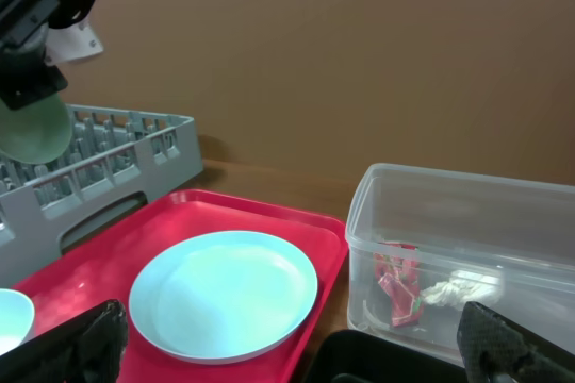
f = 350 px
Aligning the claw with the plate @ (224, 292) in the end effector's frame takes 7.3 centimeters left and 17.5 centimeters down.
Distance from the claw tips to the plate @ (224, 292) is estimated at 28.5 centimeters.
